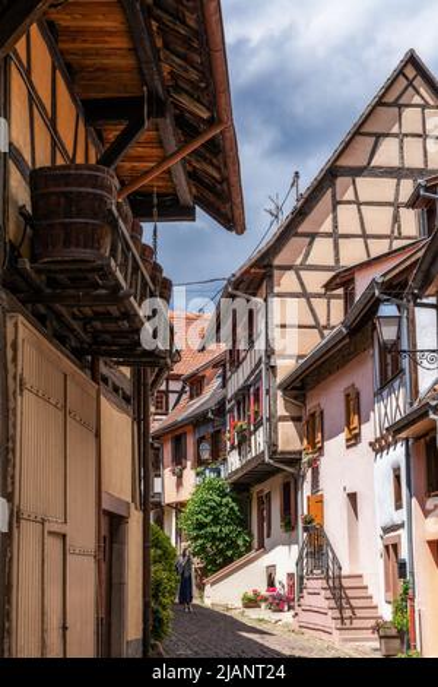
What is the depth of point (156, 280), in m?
12.070
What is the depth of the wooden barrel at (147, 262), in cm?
1163.3
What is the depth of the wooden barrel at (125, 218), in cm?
997.7
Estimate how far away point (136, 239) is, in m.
10.781
